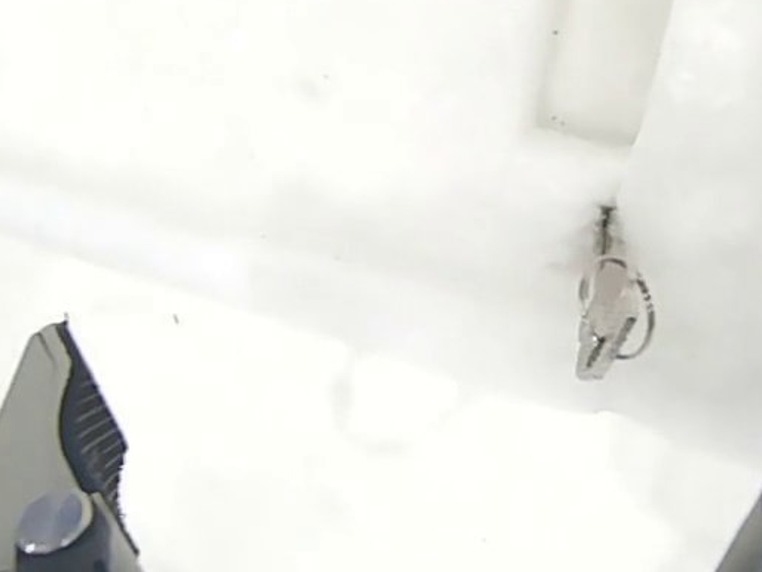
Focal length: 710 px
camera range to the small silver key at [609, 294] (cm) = 14.6
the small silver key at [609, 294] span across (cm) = 1.5
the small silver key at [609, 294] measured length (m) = 0.032
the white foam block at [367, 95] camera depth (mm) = 158
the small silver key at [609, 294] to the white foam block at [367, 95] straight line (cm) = 6.9
